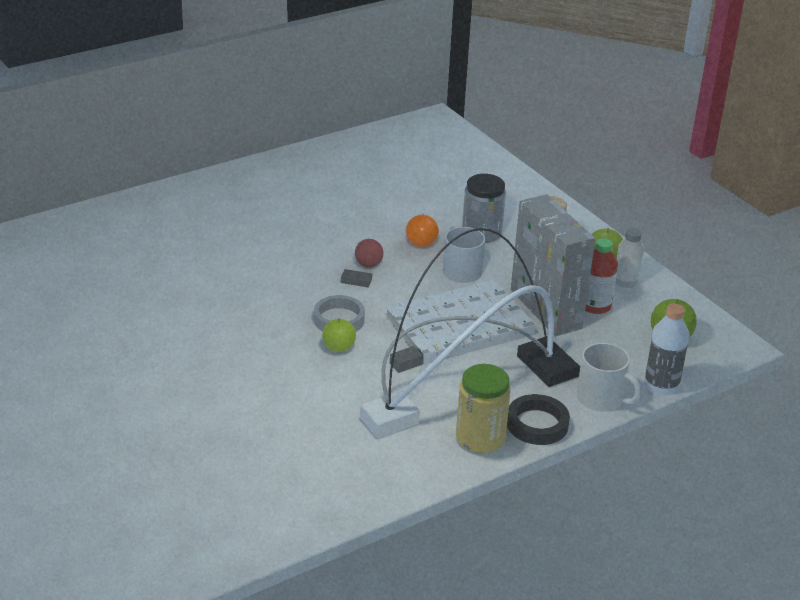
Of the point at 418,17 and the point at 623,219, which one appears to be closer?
the point at 418,17

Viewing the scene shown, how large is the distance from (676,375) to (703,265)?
66.32 inches

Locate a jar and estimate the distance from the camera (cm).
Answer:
[483,408], 234.3 cm

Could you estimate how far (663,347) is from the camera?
2494 millimetres

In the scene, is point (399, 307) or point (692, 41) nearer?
point (399, 307)

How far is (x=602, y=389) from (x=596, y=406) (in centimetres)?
4.0

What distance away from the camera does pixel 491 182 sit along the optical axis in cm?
289.1

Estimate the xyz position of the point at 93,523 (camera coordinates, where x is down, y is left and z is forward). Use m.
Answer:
(0.347, 0.476, 2.237)

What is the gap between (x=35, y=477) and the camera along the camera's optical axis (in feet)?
7.60

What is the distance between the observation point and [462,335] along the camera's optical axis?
2.40 m

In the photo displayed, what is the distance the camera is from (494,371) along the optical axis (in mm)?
2373

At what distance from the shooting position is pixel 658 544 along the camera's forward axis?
322.6 centimetres

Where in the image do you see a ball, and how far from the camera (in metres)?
(369, 253), 2.803 metres

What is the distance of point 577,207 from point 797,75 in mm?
1373

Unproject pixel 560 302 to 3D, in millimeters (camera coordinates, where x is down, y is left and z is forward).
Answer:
(5, -294, 2634)

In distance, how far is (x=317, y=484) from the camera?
232.8 centimetres

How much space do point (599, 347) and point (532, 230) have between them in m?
0.27

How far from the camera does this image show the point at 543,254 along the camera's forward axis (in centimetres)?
264.4

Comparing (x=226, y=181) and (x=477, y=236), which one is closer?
(x=477, y=236)
